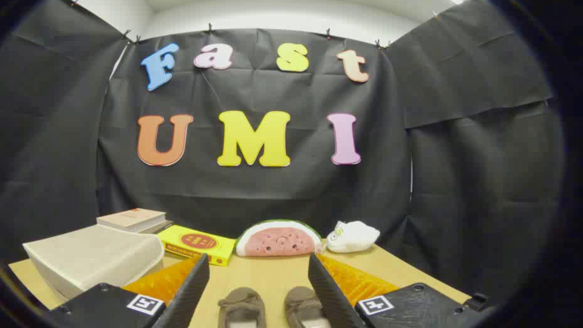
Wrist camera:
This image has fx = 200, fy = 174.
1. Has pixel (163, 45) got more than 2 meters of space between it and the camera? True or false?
false
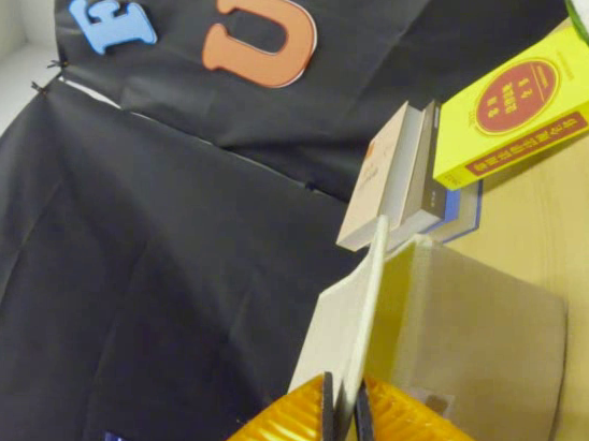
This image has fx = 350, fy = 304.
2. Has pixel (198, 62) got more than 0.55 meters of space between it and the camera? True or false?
true
